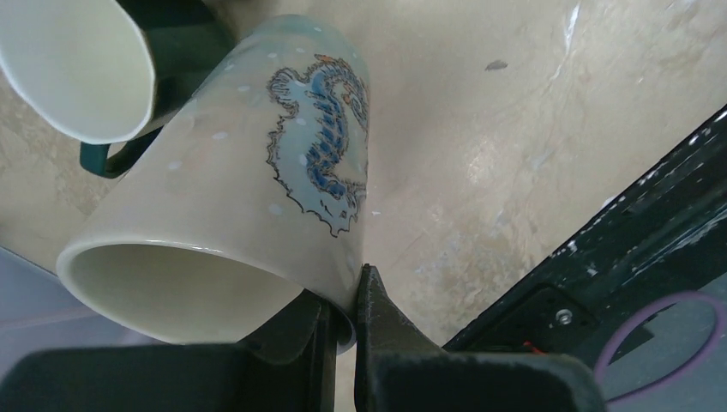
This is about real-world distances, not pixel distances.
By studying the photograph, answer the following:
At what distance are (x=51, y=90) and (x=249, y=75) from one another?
0.443ft

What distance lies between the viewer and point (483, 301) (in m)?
0.347

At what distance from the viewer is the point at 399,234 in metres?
0.327

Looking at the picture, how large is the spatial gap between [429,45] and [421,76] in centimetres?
2.1

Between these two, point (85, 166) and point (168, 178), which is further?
point (85, 166)

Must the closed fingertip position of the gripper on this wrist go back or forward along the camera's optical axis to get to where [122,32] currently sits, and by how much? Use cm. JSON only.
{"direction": "forward", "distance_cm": 2.1}

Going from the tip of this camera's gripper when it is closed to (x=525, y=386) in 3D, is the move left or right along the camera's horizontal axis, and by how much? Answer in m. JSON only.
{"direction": "right", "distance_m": 0.021}

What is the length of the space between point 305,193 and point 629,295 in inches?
12.86

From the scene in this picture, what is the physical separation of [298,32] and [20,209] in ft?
1.291

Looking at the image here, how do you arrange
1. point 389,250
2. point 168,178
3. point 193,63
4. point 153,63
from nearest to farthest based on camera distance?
point 168,178
point 153,63
point 193,63
point 389,250

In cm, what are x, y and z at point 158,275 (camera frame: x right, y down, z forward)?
(-7.9, 2.5, 13.6)

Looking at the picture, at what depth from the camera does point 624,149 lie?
10.55 inches

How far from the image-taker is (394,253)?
13.25 inches

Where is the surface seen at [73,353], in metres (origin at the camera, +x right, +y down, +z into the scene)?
(-0.027, 0.013, 0.033)

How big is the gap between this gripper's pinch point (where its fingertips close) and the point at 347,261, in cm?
3.4

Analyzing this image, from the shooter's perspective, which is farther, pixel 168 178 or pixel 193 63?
pixel 193 63

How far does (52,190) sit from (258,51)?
1.105 ft

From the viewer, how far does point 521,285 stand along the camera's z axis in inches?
13.03

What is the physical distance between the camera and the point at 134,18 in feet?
0.540

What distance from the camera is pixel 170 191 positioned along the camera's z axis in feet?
0.322

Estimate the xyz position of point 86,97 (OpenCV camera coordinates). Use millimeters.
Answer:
(-152, -60, 195)

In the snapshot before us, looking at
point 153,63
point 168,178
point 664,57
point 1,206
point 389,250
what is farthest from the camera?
point 1,206

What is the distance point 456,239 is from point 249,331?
219 mm

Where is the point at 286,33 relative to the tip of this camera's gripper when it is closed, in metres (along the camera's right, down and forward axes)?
(-0.029, -0.102, 0.014)

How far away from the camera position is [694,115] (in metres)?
0.252

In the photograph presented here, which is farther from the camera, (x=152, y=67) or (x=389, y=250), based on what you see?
(x=389, y=250)

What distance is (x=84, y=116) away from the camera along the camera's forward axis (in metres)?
0.195
